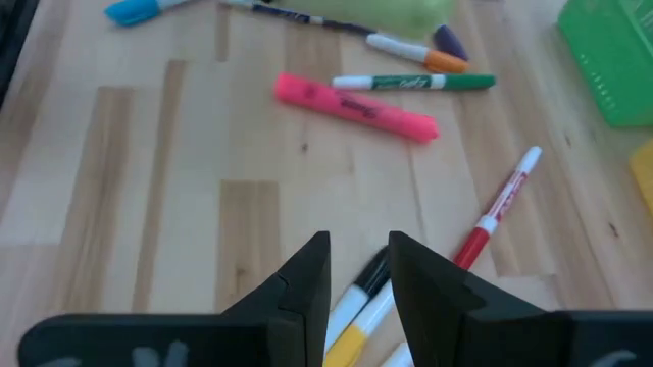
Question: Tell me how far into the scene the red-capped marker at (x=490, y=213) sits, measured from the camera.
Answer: 0.223 m

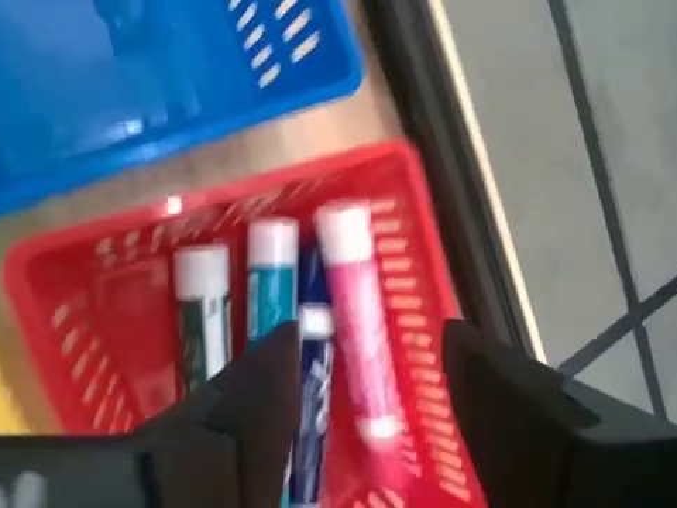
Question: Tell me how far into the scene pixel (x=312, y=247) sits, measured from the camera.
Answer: 0.169 m

